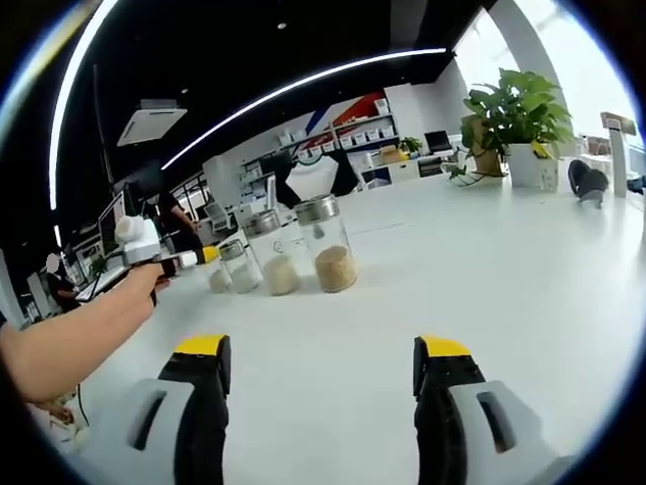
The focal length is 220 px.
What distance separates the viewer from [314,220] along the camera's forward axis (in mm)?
253

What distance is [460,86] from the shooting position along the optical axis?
257.4 cm

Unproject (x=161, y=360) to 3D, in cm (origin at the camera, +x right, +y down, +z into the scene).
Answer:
(-23.3, 17.1, 21.0)

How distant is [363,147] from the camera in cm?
450.6

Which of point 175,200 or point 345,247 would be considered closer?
point 345,247

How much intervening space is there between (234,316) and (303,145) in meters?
5.34

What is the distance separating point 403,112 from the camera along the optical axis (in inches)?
157.90

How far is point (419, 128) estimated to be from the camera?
158.66 inches

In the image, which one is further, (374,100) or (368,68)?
(374,100)

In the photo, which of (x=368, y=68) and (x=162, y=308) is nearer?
(x=162, y=308)

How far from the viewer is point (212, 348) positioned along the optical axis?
87 millimetres

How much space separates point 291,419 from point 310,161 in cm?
123.6

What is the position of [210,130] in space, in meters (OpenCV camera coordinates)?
(-2.310, -2.318, 3.562)

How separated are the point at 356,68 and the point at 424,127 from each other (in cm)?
198.0

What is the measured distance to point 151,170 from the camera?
1455 mm

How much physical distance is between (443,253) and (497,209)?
222 mm

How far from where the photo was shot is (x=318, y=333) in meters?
0.21

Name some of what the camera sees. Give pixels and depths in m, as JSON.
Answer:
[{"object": "small bottle", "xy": [220, 276], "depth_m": 0.390}]
